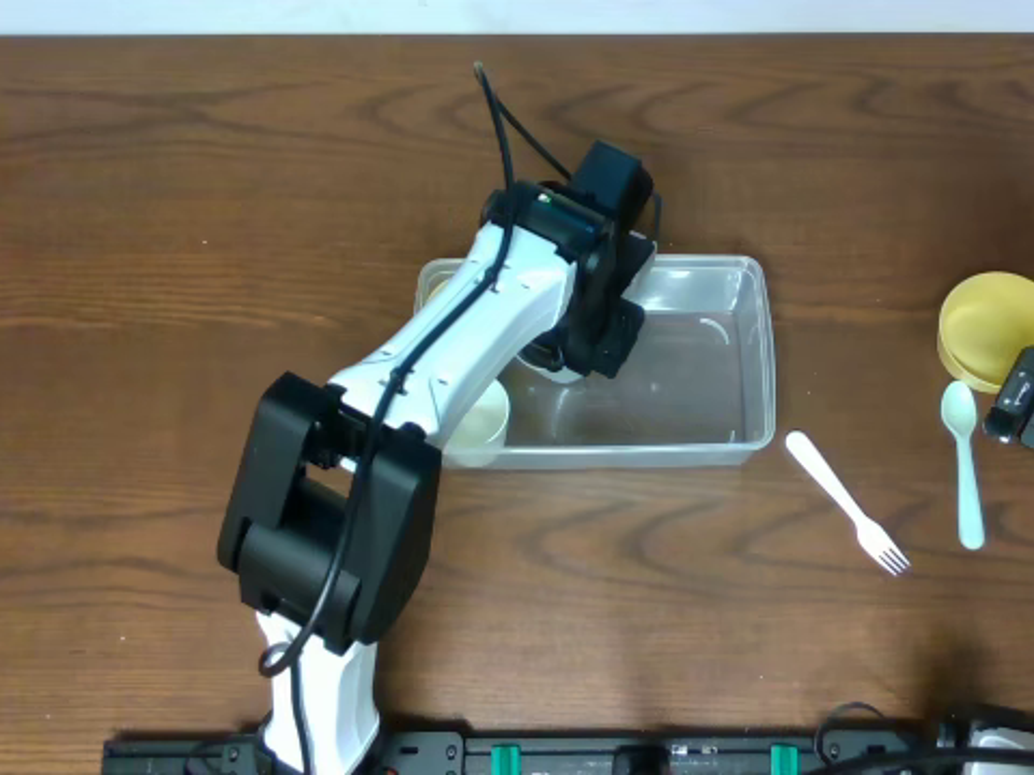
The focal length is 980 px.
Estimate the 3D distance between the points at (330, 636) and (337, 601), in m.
0.028
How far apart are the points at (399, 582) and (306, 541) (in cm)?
5.2
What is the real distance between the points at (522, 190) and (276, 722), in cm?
37.4
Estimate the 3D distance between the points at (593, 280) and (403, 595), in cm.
23.2
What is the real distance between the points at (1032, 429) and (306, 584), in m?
0.470
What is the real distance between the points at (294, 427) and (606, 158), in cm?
32.5
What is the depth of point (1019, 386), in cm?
67.5
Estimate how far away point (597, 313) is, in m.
0.741
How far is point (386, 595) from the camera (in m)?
0.498
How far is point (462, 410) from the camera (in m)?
0.547
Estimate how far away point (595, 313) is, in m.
0.736
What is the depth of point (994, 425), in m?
0.683
